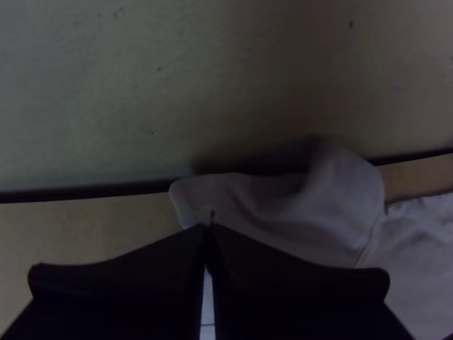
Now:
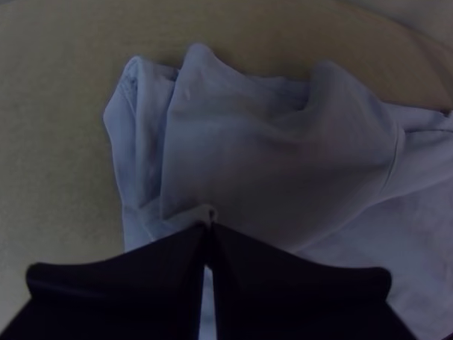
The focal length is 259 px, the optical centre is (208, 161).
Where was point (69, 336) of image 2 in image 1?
on the gripper
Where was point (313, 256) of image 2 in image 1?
out of view
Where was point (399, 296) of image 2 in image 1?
out of view
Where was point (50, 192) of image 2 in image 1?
out of view
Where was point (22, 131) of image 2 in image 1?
out of view
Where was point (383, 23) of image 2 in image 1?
[426, 170]
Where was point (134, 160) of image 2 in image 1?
out of view
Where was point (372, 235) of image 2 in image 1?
out of view
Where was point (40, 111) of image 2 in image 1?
out of view
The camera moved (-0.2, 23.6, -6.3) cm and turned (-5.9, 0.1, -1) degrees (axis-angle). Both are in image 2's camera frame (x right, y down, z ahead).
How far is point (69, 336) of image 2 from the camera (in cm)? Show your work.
Match in image 1: it moves with the camera, so can't triangulate
Depth by eye ≈ 3.1 cm
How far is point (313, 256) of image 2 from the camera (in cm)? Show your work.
Match in image 1: out of view, so can't triangulate
Depth by eye ≈ 15.1 cm
